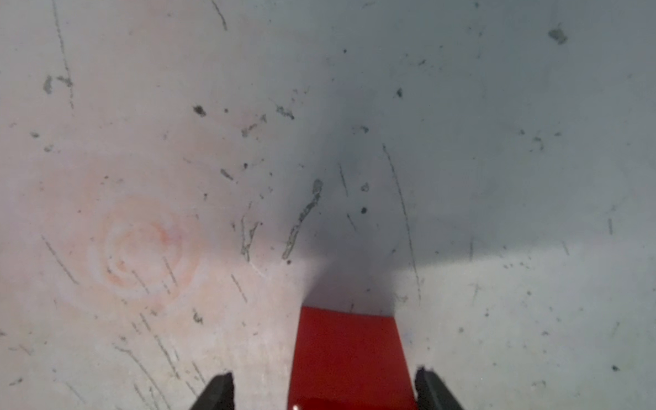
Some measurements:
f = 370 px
**Point 278,125 is how far from the camera? [mm] Roughly is fine.**
120

**Can you tell how far the small red square brick near 348,408 is from the camera? [mm] Roughly is fine.**
86

**how far between the small red square brick near 348,408 and point 191,109
[mm] Roughly is fine.**
93

**For this image, determine the depth of point 294,191. [mm] Roughly is fine.**
125

